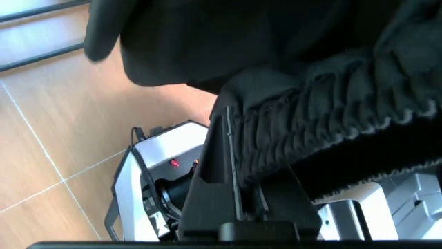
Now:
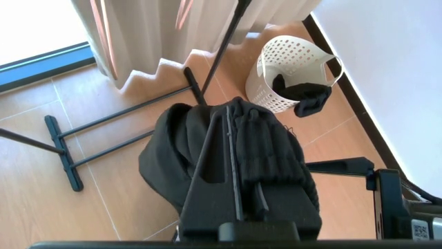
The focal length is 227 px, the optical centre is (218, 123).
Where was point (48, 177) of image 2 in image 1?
out of view
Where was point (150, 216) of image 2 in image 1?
[94, 142]
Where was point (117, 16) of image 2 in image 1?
out of view
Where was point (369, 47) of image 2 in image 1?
out of view
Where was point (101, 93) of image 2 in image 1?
out of view
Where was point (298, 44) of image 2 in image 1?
out of view
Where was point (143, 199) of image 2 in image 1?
[84, 124]
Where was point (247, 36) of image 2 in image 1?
out of view
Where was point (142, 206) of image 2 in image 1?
[83, 131]
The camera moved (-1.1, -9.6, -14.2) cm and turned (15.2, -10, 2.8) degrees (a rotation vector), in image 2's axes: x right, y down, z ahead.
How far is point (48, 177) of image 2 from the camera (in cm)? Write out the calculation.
Same point in image 1: out of view, so can't triangulate
Estimated depth ≈ 106.8 cm
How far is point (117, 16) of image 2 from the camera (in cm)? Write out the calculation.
Same point in image 1: out of view, so can't triangulate
Estimated depth ≈ 82.7 cm
